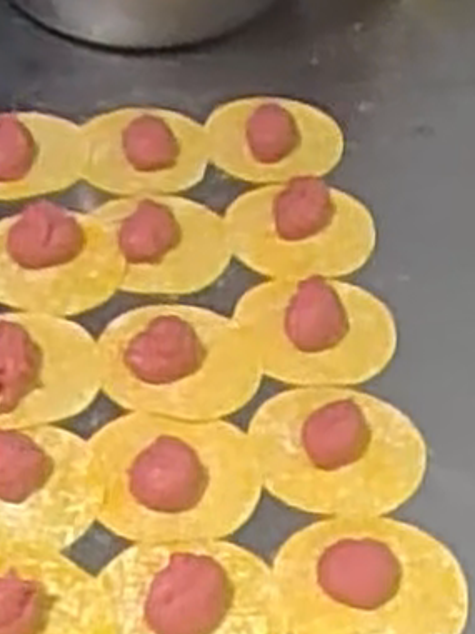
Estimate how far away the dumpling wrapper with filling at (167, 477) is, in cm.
63.5
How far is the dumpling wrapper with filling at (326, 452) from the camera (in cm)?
64.4
